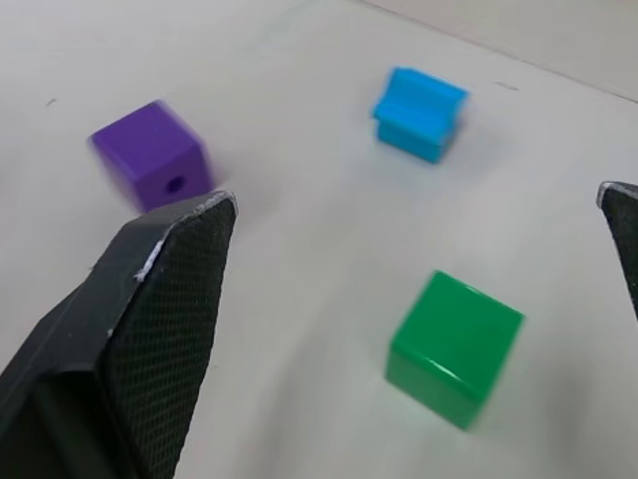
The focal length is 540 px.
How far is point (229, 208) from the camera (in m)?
0.103
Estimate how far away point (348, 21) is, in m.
0.289
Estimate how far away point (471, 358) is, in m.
0.139
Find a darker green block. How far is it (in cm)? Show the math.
Position in the image: (456, 345)
Endpoints: (421, 402), (480, 292)
Size in the image = sqrt((480 - 421)^2 + (402 - 292)^2) = 125 px
Actual size ≈ 3.6 cm
Depth = focal length * actual size / size in the image = 540 * 3.6 / 125 = 15.6 cm
